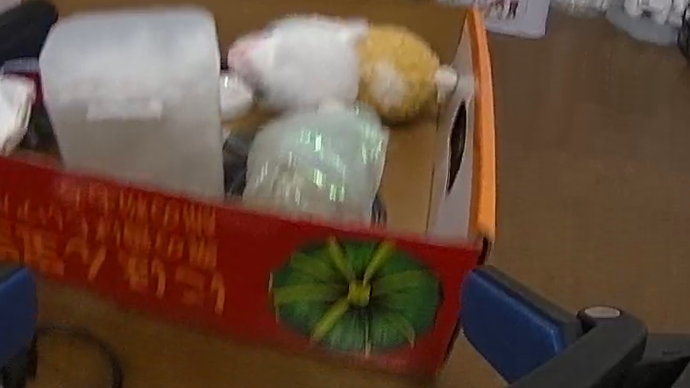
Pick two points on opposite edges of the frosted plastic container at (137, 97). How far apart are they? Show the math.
Real span ≈ 6.4 cm
Edge pixels: (46, 110), (218, 101)
Apparent span = sqrt((218 - 46)^2 + (110 - 101)^2) = 172 px
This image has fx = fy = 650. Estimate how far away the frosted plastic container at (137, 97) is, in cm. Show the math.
Depth = focal length * real span / apparent span = 650 * 6.4 / 172 = 24.2 cm
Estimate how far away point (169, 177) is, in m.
0.241
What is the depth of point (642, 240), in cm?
29.2
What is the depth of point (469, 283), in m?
0.126
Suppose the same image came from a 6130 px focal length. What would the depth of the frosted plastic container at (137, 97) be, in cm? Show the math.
Depth = focal length * real span / apparent span = 6130 * 6.4 / 172 = 228.1 cm
